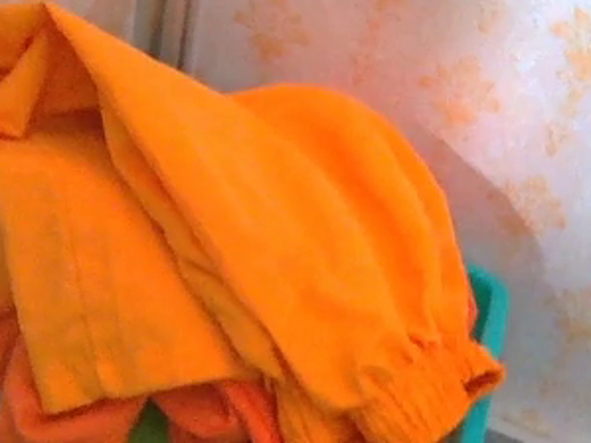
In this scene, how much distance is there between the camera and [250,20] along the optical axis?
57.8cm

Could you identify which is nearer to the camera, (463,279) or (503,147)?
(463,279)

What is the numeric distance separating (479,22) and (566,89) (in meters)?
0.072

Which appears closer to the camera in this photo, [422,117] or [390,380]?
[390,380]

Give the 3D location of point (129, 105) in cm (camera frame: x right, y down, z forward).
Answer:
(-7.9, -5.4, 38.2)

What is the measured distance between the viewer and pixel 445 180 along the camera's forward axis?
0.567 m

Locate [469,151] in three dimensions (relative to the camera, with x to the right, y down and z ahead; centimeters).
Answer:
(12.4, -4.9, 55.2)

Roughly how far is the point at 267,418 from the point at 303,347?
0.141 feet

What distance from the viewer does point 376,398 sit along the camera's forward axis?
14.08 inches

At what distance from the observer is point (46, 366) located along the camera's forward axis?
36.5 cm

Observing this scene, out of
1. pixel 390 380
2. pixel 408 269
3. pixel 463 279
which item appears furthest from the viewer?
pixel 463 279

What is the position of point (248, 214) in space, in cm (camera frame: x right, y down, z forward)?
(-2.2, -0.3, 37.2)

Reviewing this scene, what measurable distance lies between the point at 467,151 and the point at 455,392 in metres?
0.223

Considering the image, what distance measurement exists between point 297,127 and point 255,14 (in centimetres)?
12.9

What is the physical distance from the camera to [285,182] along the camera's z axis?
0.410m

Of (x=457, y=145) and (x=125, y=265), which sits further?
(x=457, y=145)

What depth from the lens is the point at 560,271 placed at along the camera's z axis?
1.831 ft

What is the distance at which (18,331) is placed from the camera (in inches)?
15.88

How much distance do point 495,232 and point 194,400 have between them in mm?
283

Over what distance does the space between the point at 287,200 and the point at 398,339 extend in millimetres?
92

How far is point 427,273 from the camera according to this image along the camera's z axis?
1.324 feet

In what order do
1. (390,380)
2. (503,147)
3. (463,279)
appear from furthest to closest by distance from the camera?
(503,147), (463,279), (390,380)

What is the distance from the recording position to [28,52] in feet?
1.335
